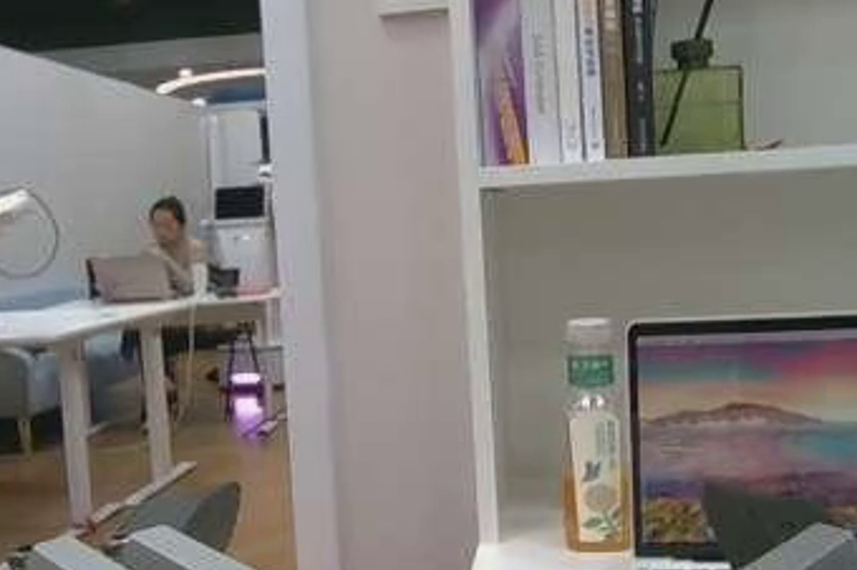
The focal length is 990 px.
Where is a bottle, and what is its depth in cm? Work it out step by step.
Position in the image: (593, 440)
Edges: (597, 319), (597, 551)
Size in pixels = 551 - 319 = 232 px
Physical size ~ 20.3 cm
Depth = focal length * physical size / size in pixels = 990 * 20.3 / 232 = 86.6 cm
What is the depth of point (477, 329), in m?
0.893
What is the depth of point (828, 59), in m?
1.062
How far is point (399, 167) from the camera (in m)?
1.138
